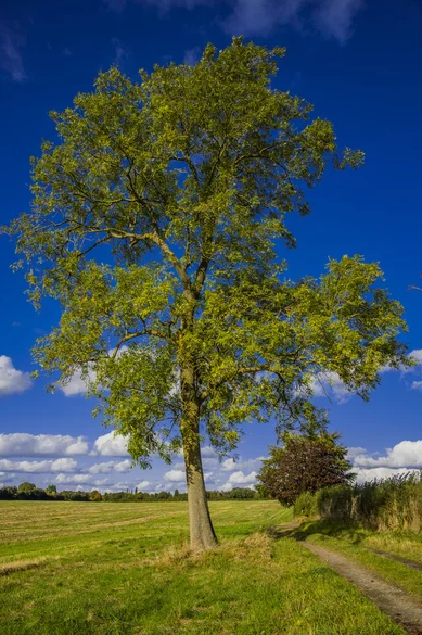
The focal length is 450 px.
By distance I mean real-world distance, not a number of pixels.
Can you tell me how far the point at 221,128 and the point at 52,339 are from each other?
12.9m

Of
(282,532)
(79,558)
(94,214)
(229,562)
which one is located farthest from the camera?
(282,532)

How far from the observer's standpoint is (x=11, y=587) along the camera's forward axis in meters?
13.7

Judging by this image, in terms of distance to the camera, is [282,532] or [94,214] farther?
[282,532]

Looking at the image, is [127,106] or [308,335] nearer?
[308,335]

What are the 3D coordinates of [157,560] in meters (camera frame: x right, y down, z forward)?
(-1.96, 8.94, 16.71)

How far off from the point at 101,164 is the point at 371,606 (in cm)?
1994

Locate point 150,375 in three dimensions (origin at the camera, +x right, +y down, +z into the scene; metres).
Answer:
(-2.29, 2.16, 17.03)

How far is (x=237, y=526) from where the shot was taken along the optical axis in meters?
35.9

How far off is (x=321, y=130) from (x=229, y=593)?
20.2 m

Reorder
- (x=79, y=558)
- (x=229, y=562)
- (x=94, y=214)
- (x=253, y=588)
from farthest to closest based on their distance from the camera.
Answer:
(x=94, y=214) > (x=79, y=558) > (x=229, y=562) > (x=253, y=588)

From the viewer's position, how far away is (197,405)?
19.3 meters

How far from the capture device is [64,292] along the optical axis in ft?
68.8

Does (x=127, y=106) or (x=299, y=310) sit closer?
(x=299, y=310)

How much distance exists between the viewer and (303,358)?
17.5 metres

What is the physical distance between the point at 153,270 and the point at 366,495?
18769 millimetres

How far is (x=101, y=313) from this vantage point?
1853cm

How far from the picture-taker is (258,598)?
10.5 m

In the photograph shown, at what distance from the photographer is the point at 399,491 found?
24.1 m

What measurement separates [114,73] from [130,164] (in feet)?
15.5

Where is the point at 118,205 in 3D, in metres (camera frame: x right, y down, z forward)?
(-4.87, -5.91, 23.85)

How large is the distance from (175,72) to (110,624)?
22448 millimetres

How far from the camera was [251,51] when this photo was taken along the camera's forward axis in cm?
2223
